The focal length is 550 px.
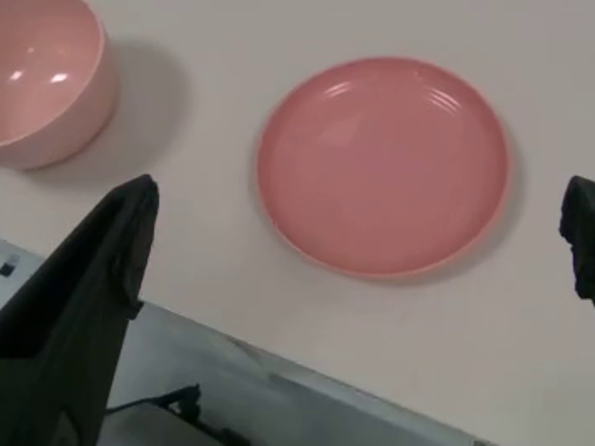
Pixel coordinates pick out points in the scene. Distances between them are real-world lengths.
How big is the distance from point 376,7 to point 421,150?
5.49 inches

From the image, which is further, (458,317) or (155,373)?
(155,373)

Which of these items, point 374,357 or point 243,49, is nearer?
point 374,357

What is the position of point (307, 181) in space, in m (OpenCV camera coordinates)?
(0.007, -0.029, 0.388)

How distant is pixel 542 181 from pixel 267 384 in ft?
2.728

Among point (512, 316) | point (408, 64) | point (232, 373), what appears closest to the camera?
point (512, 316)

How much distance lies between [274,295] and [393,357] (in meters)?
0.085

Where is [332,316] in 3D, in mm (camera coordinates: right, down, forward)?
(23, 59, 348)

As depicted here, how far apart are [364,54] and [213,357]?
83.7 centimetres

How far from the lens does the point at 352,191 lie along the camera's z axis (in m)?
0.381

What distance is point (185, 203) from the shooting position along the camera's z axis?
0.400 meters

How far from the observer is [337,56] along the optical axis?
1.400ft

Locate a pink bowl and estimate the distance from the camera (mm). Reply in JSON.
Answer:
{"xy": [12, 77], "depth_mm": 448}

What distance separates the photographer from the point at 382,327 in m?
0.340

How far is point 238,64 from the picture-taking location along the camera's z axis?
0.440 metres

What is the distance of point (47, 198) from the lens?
1.393 feet

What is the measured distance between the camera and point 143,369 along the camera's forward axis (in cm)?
115.6

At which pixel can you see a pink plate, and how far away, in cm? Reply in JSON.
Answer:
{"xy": [382, 165], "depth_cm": 38.4}

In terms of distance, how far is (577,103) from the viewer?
374 mm
